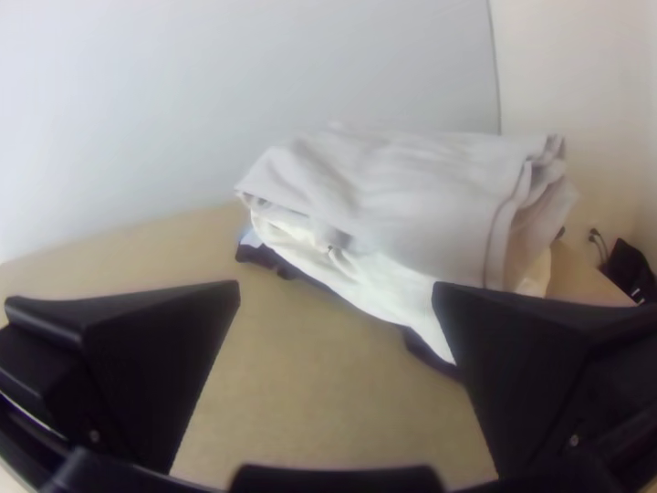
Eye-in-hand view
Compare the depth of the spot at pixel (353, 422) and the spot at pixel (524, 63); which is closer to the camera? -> the spot at pixel (353, 422)
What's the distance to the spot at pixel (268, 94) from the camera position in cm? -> 60.3 centimetres
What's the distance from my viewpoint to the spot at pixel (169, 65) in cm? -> 53.5 centimetres
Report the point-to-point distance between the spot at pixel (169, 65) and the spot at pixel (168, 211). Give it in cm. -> 35.2 centimetres
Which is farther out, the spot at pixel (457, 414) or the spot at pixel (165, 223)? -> the spot at pixel (165, 223)
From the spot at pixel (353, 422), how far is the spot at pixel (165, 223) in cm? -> 49.4 centimetres
